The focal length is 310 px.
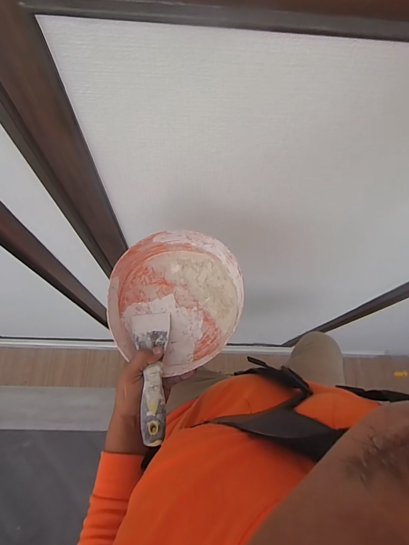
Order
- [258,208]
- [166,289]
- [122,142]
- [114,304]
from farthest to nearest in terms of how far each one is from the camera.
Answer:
[258,208]
[166,289]
[114,304]
[122,142]

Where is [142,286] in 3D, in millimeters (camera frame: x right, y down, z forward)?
(-103, 24, 520)

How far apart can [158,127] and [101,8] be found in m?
0.14

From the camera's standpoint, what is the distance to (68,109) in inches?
15.03

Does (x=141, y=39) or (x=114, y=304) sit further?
(x=114, y=304)

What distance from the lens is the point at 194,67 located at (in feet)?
1.09

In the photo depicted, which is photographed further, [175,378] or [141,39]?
[175,378]

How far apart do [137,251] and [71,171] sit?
0.563ft

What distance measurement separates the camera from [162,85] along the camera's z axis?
1.156 feet

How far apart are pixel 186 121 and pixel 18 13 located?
19.2cm

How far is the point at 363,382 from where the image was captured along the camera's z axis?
2.41 metres

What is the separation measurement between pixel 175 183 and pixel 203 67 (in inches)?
7.98

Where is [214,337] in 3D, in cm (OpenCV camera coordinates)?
(1.7, 10.5, 50.8)

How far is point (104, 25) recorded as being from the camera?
0.29 m

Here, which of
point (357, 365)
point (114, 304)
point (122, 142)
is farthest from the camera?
point (357, 365)

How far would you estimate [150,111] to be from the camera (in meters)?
0.39

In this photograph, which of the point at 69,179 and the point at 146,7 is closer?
the point at 146,7

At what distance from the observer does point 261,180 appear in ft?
1.67

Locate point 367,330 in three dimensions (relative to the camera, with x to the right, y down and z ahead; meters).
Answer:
(1.243, 0.440, 2.387)

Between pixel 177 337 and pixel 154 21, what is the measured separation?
40.1cm

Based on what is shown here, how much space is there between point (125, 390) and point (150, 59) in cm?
39.8

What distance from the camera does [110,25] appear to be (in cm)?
29.6

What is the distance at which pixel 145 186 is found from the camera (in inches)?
20.62
